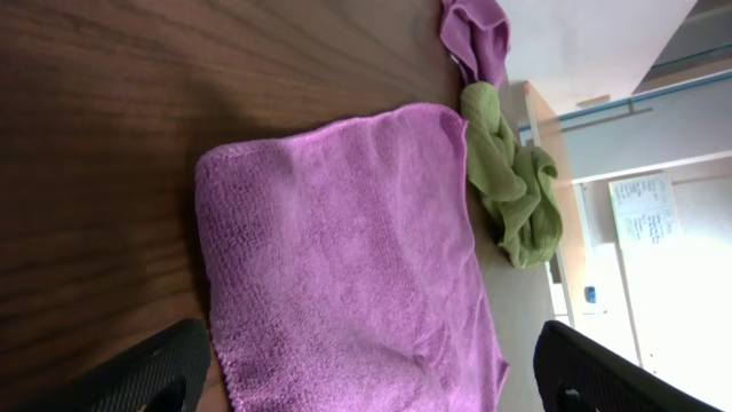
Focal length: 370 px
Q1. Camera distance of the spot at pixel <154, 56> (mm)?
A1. About 125 mm.

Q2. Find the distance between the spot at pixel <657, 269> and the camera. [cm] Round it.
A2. About 277 cm.

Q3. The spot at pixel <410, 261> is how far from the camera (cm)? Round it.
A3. About 25 cm.

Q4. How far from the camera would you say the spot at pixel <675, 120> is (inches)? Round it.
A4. About 104 in.

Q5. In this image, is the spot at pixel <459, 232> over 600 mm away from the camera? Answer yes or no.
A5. No.

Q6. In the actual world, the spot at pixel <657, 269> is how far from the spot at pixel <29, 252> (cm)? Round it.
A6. About 353 cm.

